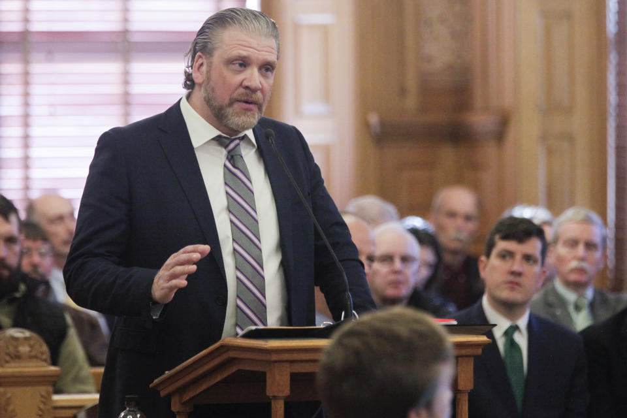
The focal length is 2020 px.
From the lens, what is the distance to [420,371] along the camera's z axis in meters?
3.24

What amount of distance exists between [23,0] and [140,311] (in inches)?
423

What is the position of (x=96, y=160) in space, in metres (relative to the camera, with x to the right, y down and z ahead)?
(-0.58, -0.13, 5.45)

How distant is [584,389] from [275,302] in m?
2.85

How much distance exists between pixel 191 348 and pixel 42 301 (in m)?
3.58

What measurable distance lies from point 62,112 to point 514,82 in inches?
140

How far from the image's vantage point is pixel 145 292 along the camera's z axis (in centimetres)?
487

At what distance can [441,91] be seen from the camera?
15703mm

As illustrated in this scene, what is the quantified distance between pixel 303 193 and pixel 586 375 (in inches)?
109

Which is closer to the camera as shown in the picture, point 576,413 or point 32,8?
point 576,413

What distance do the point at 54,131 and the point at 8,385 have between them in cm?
926

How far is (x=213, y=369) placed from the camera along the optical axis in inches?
184

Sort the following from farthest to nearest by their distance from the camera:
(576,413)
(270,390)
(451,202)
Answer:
(451,202), (576,413), (270,390)

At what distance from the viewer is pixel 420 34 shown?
1551cm

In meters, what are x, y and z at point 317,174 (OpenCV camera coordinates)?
(0.01, -0.10, 5.90)

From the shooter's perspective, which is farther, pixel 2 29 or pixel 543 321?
pixel 2 29

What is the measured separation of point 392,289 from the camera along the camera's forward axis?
969 centimetres

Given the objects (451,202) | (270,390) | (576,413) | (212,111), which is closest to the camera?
(270,390)

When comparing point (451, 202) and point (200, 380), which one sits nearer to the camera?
point (200, 380)

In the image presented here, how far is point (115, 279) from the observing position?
497cm

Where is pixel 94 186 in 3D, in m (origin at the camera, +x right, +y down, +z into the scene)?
(-0.58, -0.06, 5.34)

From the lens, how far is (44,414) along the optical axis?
6.53m

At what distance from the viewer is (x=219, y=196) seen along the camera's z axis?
18.0ft
